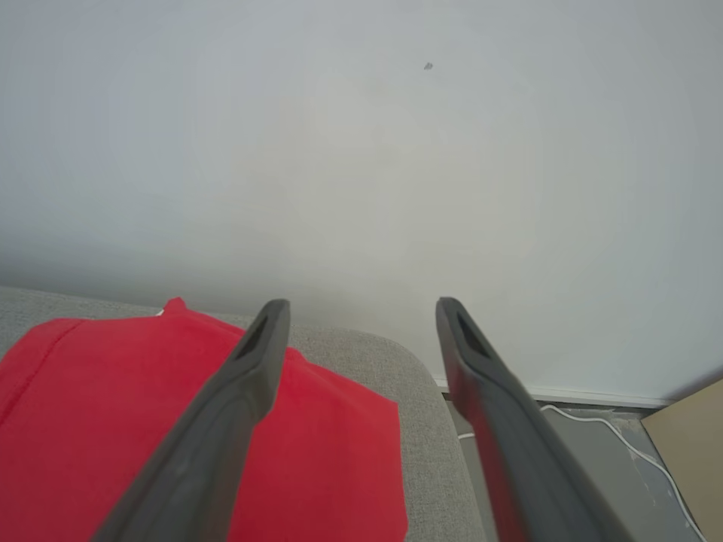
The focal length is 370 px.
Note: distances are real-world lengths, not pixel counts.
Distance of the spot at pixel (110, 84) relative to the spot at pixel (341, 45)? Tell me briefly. Straight line: 17.7 cm.
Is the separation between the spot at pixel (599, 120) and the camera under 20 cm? No.
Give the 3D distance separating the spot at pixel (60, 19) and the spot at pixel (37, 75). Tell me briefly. Estimated: 5.4 cm.
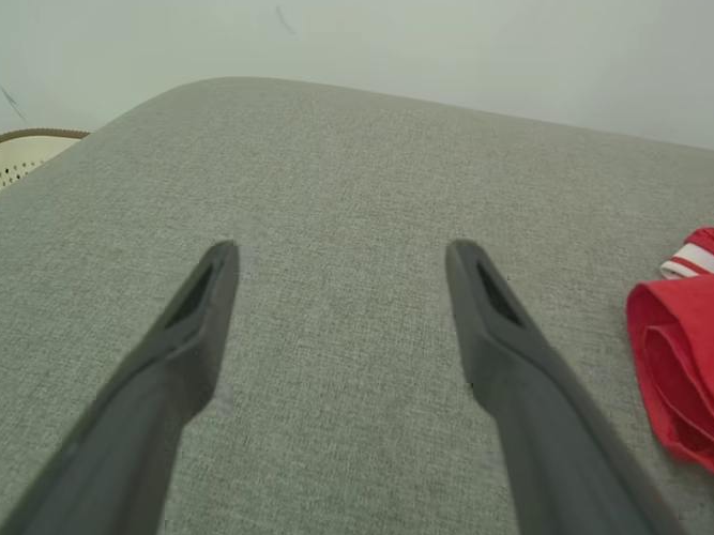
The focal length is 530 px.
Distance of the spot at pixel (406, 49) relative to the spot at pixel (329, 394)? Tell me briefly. Straight line: 48.9 cm.
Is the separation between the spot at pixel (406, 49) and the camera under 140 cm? Yes.
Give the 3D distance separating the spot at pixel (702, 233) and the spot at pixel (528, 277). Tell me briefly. Estimated: 9.5 cm.
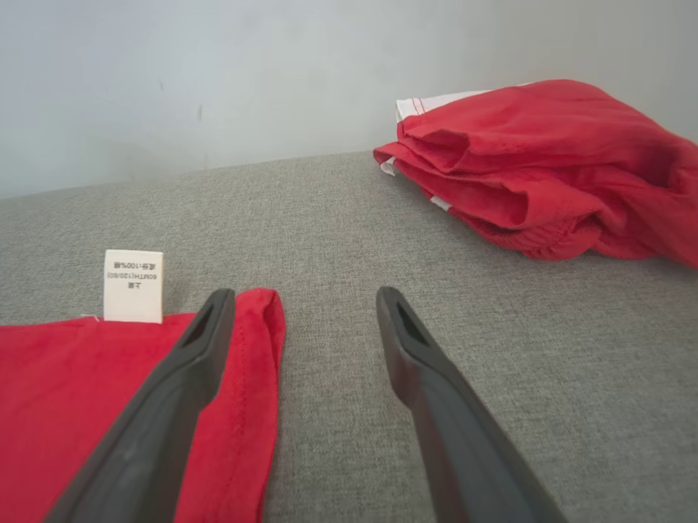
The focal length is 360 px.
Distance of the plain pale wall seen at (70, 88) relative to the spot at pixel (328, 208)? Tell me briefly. Straight line: 35.1 cm.
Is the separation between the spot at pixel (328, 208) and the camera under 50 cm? Yes.
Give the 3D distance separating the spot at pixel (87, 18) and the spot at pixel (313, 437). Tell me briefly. Estimated: 42.5 cm.
